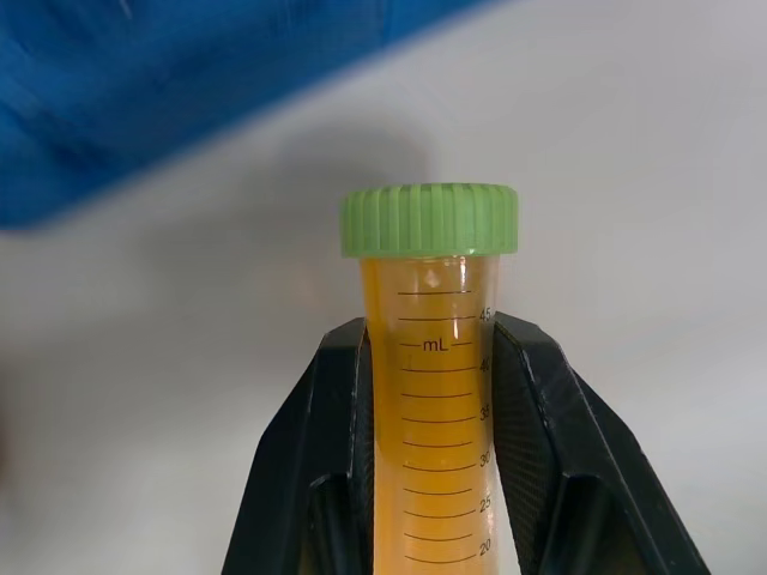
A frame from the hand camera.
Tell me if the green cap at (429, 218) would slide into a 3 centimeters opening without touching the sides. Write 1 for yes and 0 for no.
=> 1
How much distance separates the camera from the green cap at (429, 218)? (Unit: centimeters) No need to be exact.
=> 8 centimeters
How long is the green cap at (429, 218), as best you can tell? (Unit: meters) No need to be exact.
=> 0.03 meters
